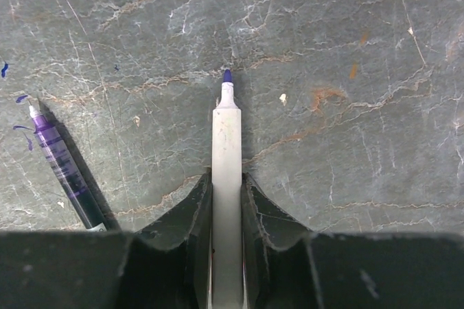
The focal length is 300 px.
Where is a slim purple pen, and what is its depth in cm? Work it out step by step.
Pixel: (49, 138)
Endpoints: (55, 175), (75, 164)
Apparent span = sqrt((75 - 55)^2 + (175 - 164)^2) = 23 px
Physical span ≈ 1.0 cm
Distance = focal length * physical span / apparent span = 300 * 1.0 / 23 = 13.0 cm
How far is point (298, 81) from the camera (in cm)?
14.7
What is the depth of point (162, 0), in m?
0.132
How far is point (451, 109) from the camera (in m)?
0.160
